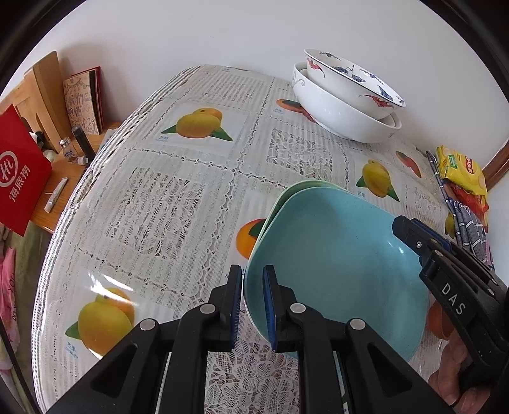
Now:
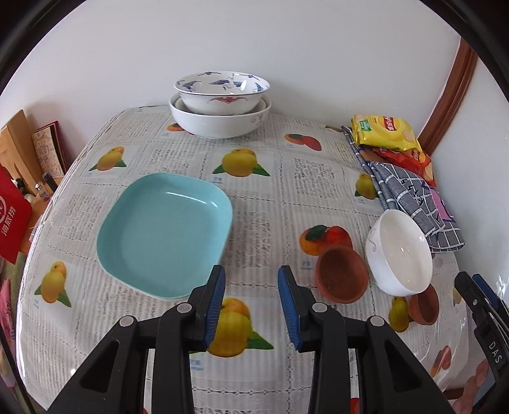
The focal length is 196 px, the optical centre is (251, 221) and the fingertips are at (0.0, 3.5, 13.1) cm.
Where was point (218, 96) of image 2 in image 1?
[376, 94]
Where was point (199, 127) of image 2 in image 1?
[335, 117]
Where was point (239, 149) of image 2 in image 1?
[372, 161]
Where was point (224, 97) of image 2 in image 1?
[380, 100]
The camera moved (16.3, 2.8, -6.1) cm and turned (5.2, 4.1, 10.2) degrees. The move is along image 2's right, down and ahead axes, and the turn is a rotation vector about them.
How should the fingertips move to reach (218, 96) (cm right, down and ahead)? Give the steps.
In image 1: (376, 94)
Lens distortion: too large to triangulate
Estimated depth ≈ 24.9 cm
Right of the camera ≈ -5.0 cm
Down from the camera ≈ -19.0 cm
Offset = (right, down, depth) − fingertips = (-5.0, -19.0, 24.9) − (0.0, 3.5, 13.1) = (-5.0, -22.5, 11.8) cm
Between the fingers? no
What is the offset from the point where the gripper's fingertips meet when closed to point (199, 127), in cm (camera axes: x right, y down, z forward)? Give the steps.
In image 1: (335, 117)
Lens distortion: too large to triangulate
Estimated depth ≈ 28.7 cm
Right of the camera ≈ -8.5 cm
Down from the camera ≈ -15.5 cm
Offset = (right, down, depth) − fingertips = (-8.5, -15.5, 28.7) − (0.0, 3.5, 13.1) = (-8.5, -19.0, 15.6) cm
Between the fingers? no
